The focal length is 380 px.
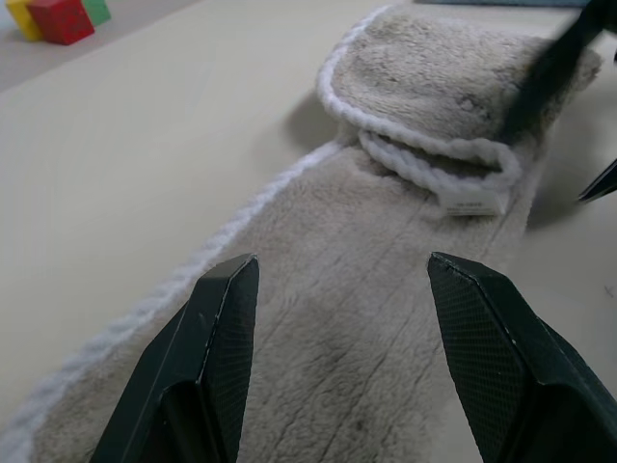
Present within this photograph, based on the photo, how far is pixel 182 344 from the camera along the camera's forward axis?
6.3 cm

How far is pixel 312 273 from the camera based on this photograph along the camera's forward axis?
0.497 feet

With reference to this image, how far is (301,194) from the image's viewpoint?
0.615 feet

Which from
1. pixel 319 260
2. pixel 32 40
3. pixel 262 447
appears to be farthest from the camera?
pixel 32 40

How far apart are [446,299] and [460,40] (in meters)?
0.171

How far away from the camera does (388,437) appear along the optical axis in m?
0.106

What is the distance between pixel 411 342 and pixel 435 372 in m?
0.012

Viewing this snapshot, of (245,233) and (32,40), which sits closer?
(245,233)

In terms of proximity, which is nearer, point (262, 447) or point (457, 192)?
point (262, 447)

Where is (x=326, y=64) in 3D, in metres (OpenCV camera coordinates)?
(0.010, -0.098, 0.219)

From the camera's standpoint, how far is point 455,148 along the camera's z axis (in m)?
0.173

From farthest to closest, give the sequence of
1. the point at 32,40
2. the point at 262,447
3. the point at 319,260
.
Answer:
the point at 32,40 → the point at 319,260 → the point at 262,447

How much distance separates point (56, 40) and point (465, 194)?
487 mm

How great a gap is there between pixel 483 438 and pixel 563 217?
136 mm

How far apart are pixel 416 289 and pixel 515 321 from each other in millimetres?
77

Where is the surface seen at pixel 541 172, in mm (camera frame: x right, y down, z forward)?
(116, -31, 188)

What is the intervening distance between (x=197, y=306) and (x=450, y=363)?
6.1cm

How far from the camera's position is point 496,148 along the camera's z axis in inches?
6.63

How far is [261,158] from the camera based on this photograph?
219mm

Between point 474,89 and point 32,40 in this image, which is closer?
point 474,89

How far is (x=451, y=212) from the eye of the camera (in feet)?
0.552

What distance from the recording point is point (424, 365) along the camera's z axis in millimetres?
120

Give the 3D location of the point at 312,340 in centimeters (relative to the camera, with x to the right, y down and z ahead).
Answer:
(0.2, 3.6, 12.9)
